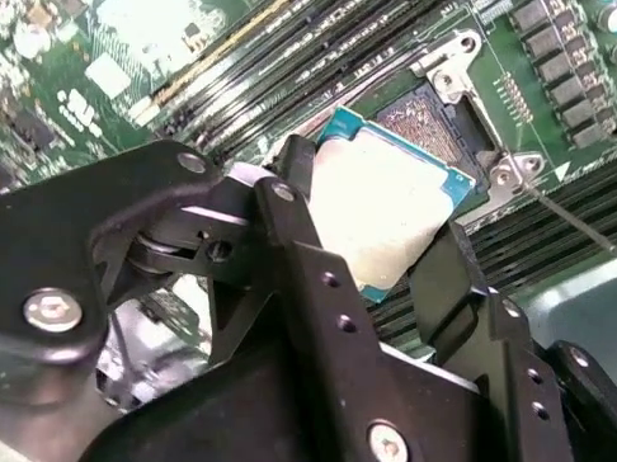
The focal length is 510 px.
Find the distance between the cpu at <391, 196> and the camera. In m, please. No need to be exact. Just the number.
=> 0.14
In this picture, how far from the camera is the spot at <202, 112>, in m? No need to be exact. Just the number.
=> 0.19
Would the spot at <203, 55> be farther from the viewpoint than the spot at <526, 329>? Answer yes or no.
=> Yes
